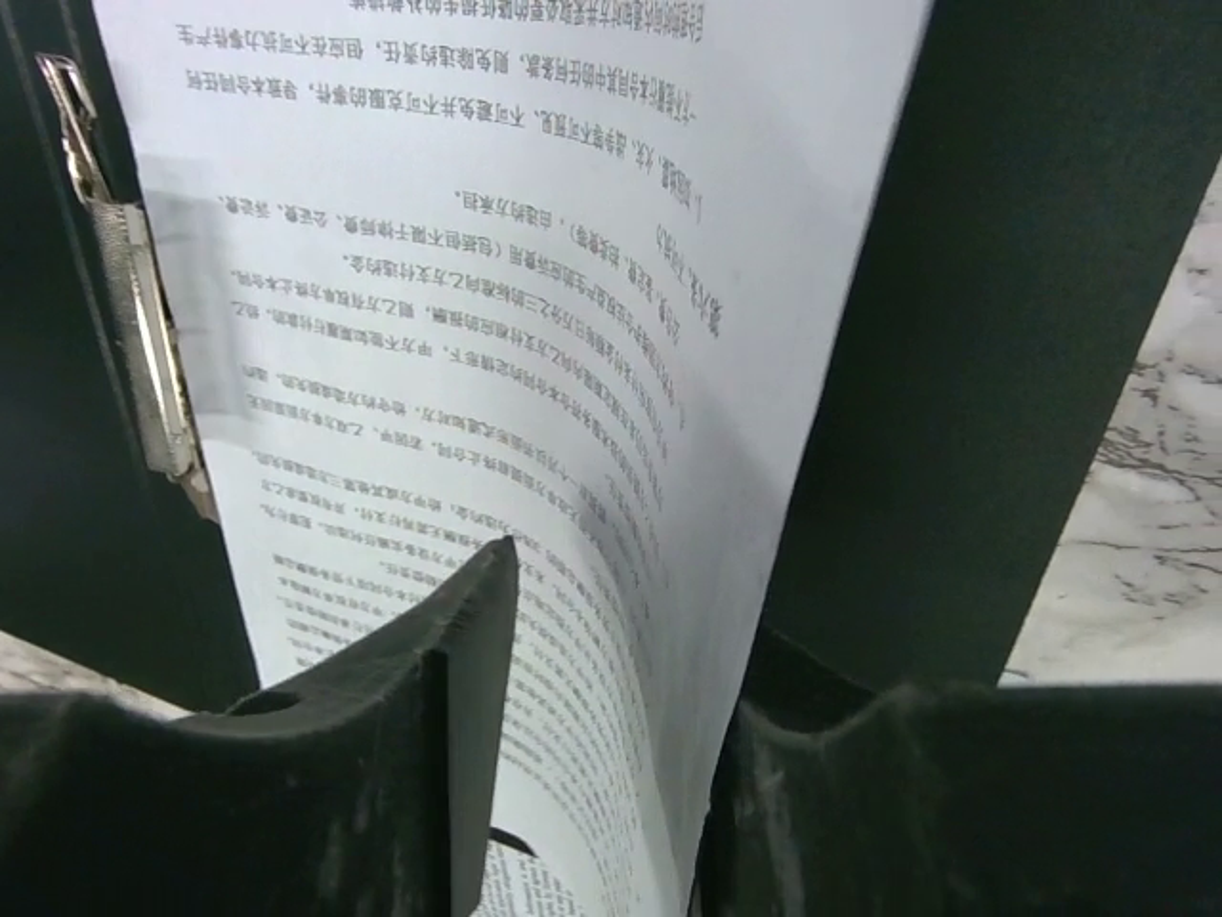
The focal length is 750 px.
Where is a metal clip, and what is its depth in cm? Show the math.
Pixel: (125, 239)
Endpoints: (69, 59), (187, 493)
Span in the image = sqrt((187 - 69)^2 + (493 - 59)^2) = 450 px
Physical span: about 11.9 cm
Distance from the camera = focal length * physical span / span in the image = 750 * 11.9 / 450 = 19.8 cm
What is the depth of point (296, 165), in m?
0.17
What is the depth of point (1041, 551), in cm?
14.7
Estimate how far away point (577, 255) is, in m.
0.15
